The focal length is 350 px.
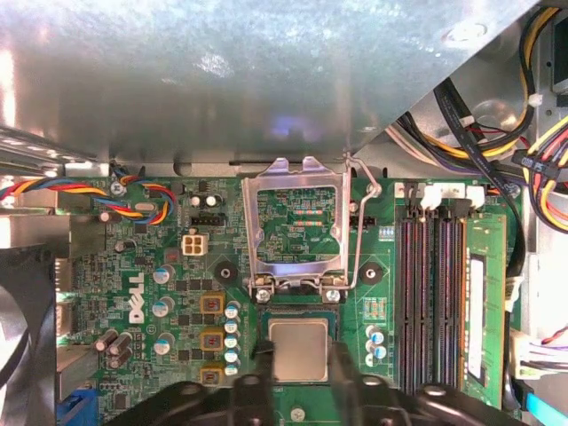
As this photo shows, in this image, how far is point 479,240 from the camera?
0.161 metres

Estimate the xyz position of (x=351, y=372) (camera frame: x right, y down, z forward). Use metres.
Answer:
(0.023, 0.053, 0.119)

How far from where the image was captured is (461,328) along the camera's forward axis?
17.7 centimetres

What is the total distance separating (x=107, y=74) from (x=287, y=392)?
16.9cm

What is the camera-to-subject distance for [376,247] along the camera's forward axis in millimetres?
183

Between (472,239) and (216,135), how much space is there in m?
0.128

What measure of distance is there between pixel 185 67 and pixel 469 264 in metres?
0.158

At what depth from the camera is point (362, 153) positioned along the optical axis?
0.192 meters

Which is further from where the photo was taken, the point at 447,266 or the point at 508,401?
the point at 447,266

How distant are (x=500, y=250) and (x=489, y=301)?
2.4 centimetres

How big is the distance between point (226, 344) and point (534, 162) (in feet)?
0.535

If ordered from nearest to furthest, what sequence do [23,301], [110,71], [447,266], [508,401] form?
[110,71], [23,301], [508,401], [447,266]

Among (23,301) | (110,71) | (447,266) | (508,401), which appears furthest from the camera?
(447,266)

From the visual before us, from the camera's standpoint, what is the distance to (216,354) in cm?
18.0

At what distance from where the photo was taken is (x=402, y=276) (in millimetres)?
179

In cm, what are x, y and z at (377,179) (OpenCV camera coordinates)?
(4.9, -2.0, 18.3)

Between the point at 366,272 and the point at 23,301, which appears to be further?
the point at 366,272

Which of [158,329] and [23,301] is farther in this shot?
[158,329]

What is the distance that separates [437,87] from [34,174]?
19.7 cm

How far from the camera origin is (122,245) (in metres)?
0.171

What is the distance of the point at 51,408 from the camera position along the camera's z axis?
130mm

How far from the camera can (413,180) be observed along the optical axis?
0.177m

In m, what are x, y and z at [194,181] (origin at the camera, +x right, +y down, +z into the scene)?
(-0.047, -0.019, 0.182)
